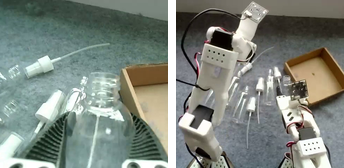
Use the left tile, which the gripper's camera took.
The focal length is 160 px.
Relative to the camera, pixel (x=42, y=60) sits at a depth of 9.7in.
The camera's distance to pixel (x=142, y=6) comes out to 14.4in.
Given pixel (x=130, y=66) and pixel (x=137, y=122), the farther one from the lens is pixel (x=130, y=66).
The estimated depth of pixel (x=1, y=77) from the camera is 9.8in.
Of pixel (x=131, y=143) and pixel (x=27, y=108), the camera is farther from pixel (x=27, y=108).
